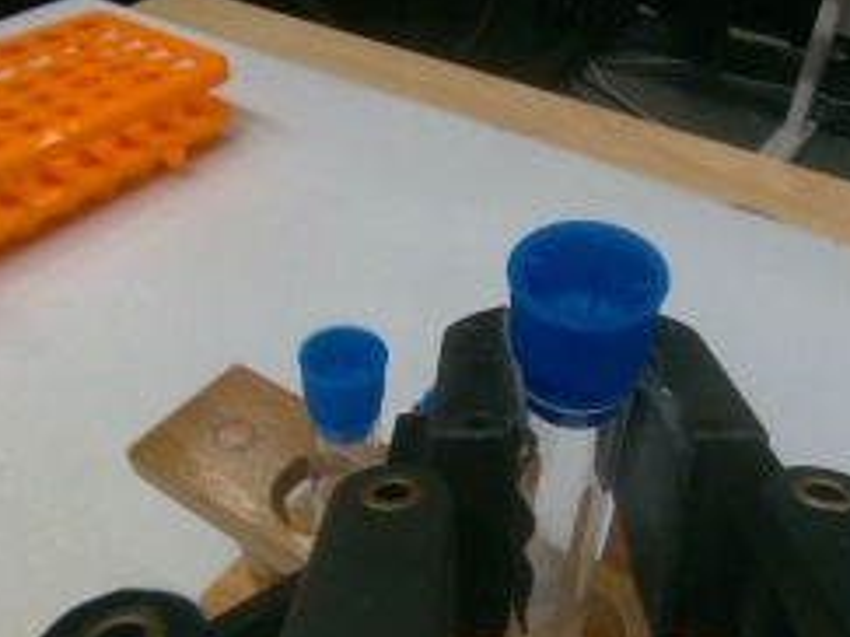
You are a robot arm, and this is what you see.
(1) How long is it, the blue cap @ x=344, y=355 (m)? Answer in JSON.
Solution: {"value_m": 0.021}
(2) For a two-finger grasp, how wide is the blue cap @ x=344, y=355 (m)? Answer in JSON.
Solution: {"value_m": 0.014}
(3) Please estimate how far the wooden stand @ x=218, y=456 lies from the blue cap @ x=344, y=355. Use m. Answer in JSON.
Solution: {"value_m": 0.051}
(4) Is the wooden stand or the blue cap @ x=344, y=355 the nearer one? Answer in JSON.
Solution: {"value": "blue cap"}
